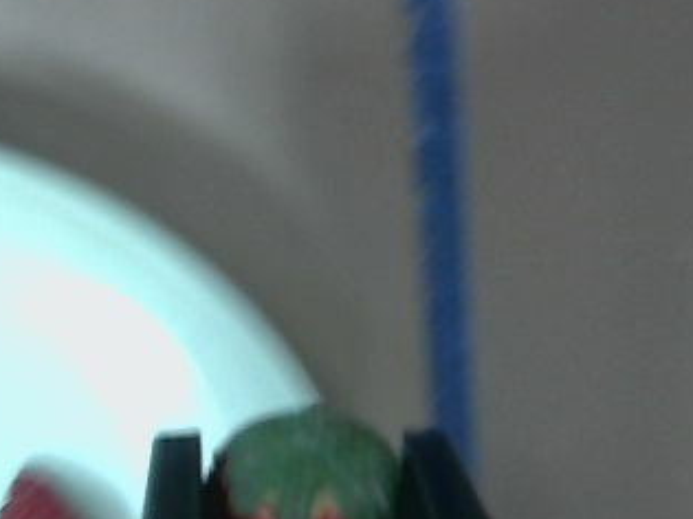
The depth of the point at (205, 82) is 201 mm.
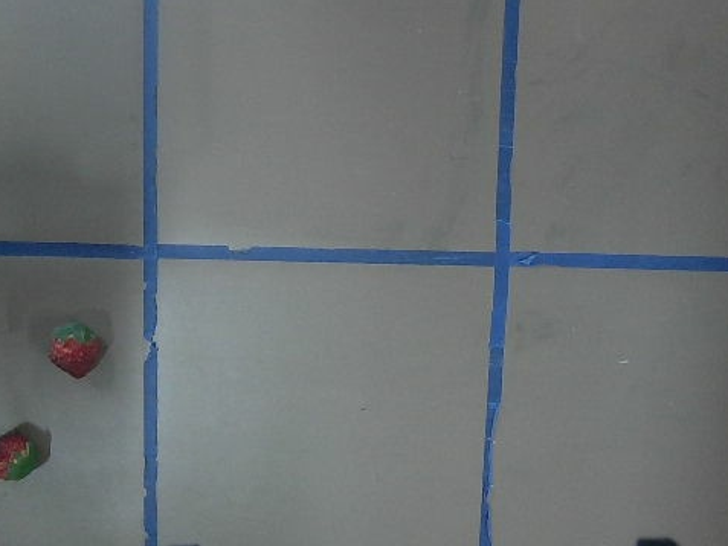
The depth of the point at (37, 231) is 490 mm.
